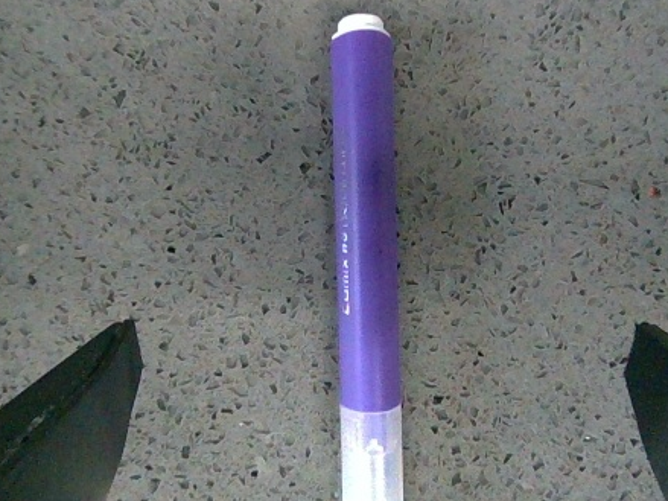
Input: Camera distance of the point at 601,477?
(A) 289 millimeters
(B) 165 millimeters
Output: B
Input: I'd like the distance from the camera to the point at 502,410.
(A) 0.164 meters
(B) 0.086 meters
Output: A
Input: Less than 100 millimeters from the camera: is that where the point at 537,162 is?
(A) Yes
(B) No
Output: B
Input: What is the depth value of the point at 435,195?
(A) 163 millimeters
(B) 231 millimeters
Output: A
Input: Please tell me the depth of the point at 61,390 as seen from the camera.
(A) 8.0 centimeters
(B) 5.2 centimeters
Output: A
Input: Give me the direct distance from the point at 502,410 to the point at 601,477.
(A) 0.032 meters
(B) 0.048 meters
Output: A
